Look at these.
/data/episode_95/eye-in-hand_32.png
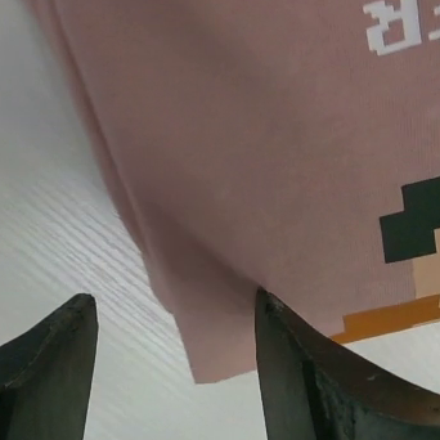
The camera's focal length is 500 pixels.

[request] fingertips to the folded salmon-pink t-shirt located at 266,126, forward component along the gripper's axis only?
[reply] 3.6 centimeters
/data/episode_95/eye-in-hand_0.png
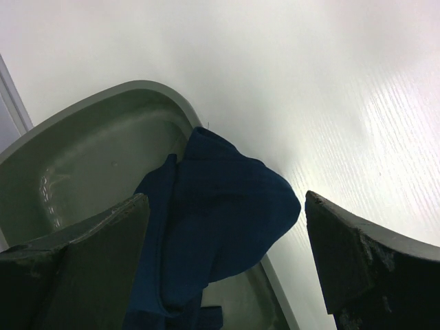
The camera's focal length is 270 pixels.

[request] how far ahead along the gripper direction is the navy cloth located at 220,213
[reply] 3.4 centimeters
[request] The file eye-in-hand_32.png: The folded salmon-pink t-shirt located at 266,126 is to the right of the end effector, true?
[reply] yes
